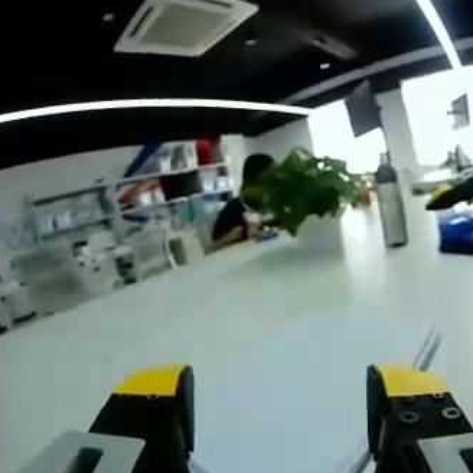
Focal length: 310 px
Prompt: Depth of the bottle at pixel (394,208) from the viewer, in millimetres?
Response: 811 mm

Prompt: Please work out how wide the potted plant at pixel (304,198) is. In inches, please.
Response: 10.0 in

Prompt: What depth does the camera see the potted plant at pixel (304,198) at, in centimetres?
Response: 87.4 cm

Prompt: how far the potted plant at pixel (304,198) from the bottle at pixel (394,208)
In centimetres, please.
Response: 25.9 cm

